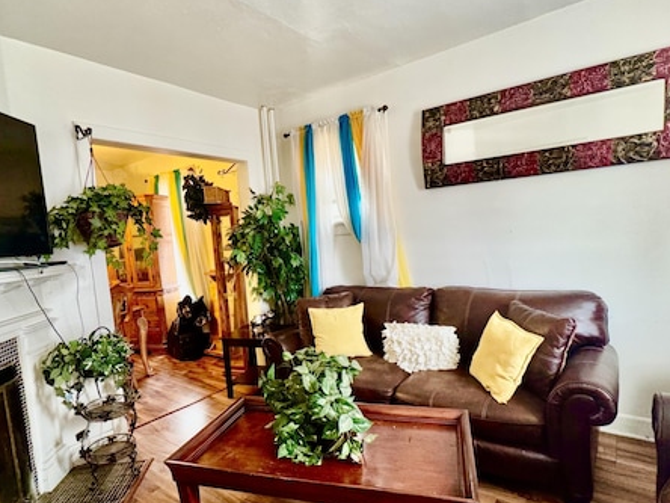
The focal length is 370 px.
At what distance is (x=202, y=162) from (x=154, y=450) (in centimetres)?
305

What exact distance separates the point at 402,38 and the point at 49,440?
326cm

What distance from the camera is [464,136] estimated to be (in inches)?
108

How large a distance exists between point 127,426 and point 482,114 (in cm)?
333

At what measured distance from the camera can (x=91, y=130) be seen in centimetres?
241

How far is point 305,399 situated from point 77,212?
1673 mm

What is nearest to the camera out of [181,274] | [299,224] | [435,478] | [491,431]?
[435,478]

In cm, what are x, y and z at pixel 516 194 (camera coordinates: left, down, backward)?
(-122, -38, -258)

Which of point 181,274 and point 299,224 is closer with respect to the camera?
point 299,224

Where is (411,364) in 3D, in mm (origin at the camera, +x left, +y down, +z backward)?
(-475, 719, -2328)

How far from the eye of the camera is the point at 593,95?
2308mm

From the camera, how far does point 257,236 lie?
3.21 meters

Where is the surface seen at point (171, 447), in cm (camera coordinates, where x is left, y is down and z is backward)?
(110, 132, -241)

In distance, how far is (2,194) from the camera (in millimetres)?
1689

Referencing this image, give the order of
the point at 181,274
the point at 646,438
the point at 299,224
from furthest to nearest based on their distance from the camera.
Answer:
the point at 181,274, the point at 299,224, the point at 646,438

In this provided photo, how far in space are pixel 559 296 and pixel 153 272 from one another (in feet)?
13.6

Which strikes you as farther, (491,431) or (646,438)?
(646,438)

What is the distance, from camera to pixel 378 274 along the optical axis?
122 inches

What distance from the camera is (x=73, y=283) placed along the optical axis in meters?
2.26

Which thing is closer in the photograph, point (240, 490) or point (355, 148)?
point (240, 490)

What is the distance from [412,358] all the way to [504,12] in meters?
2.18

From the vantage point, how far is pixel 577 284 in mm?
2412

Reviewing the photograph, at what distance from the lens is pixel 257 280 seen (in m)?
3.45
